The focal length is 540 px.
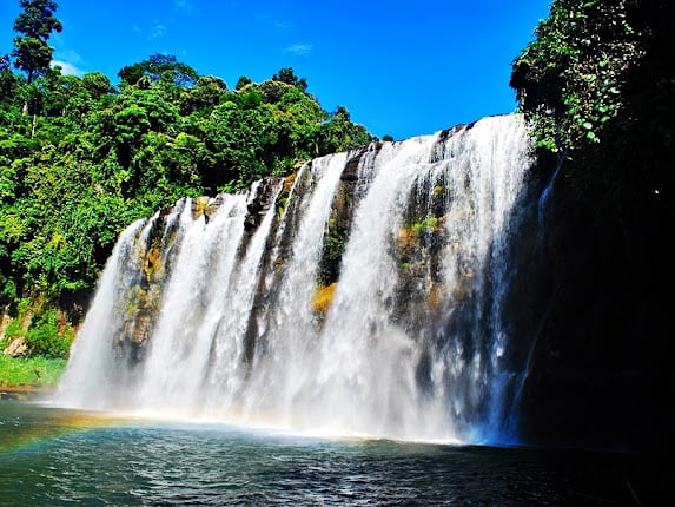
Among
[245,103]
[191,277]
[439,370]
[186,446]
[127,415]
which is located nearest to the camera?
[186,446]

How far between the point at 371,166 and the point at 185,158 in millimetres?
19263

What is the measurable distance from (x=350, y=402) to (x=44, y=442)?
756 cm

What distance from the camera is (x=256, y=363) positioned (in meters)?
18.1

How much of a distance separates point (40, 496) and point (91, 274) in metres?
26.5

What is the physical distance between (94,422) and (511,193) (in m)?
13.0

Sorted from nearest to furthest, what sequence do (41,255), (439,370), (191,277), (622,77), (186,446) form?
(622,77) → (186,446) → (439,370) → (191,277) → (41,255)

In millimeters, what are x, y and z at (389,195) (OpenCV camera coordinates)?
(1662, -1871, 17245)

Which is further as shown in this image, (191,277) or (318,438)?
(191,277)

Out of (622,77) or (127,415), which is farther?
(127,415)

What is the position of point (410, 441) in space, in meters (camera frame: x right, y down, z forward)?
(1.60, 4.13, 11.80)

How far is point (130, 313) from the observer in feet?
82.8

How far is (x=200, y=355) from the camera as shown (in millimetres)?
20629

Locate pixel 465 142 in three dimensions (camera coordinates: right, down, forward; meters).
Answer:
(3.82, -3.31, 16.01)

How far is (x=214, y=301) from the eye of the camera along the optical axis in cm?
2201

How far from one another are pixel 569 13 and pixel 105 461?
11441 millimetres

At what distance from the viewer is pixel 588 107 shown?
31.0 ft

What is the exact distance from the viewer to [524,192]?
1364 centimetres

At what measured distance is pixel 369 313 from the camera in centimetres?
1583

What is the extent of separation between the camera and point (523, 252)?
13.0 m

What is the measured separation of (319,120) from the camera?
44578mm

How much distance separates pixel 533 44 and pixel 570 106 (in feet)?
7.67

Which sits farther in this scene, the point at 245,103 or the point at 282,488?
the point at 245,103
